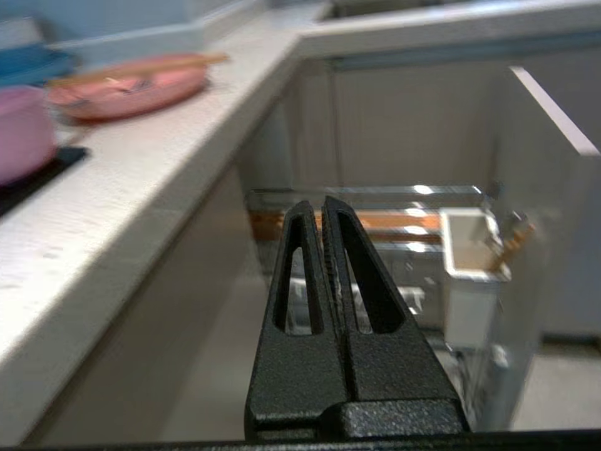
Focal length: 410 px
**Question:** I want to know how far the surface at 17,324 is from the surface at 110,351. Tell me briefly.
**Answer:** Approximately 0.091 meters.

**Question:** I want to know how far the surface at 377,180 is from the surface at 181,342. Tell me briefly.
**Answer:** Approximately 0.594 meters.

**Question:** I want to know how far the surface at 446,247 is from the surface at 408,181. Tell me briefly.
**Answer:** Approximately 0.255 meters.

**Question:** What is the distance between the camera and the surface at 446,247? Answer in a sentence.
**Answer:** Its depth is about 0.620 meters.

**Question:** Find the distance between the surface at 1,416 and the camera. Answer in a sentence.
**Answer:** The camera is 0.172 meters from the surface at 1,416.

